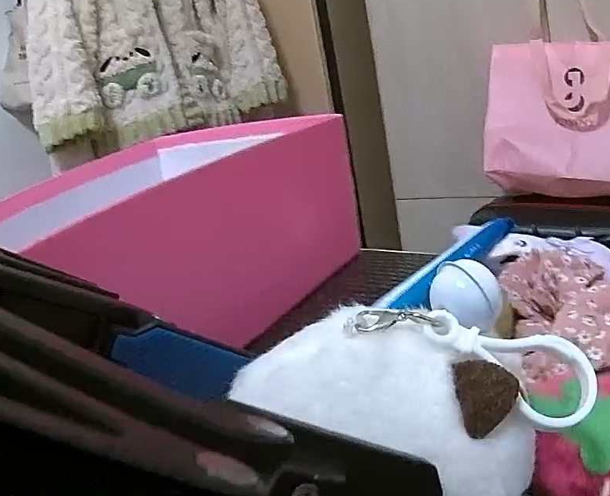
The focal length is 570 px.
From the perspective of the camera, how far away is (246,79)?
1.24m

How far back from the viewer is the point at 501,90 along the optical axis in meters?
0.95

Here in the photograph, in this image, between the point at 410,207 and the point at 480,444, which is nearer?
the point at 480,444

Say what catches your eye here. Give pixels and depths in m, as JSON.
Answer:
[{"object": "box", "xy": [194, 240], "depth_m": 0.303}]

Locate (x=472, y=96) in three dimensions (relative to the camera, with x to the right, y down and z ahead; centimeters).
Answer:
(31.1, -30.2, 106.9)

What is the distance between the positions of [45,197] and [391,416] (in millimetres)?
403

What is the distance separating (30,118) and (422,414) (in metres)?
1.72

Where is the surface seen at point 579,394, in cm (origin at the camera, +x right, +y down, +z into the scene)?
(7.7, 3.9, 14.7)

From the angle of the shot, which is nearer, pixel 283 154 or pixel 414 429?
pixel 414 429

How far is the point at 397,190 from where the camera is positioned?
1.21 meters

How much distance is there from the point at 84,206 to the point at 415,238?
2.848ft

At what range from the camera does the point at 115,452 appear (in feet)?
0.17

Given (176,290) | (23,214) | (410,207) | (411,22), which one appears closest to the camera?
(176,290)

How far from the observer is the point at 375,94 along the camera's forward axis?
139.9cm

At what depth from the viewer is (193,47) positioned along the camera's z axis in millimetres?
1183

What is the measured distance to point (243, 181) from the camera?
13.18 inches

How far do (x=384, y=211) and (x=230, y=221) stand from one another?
106.1 centimetres

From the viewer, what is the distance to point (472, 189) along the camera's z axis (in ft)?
3.71
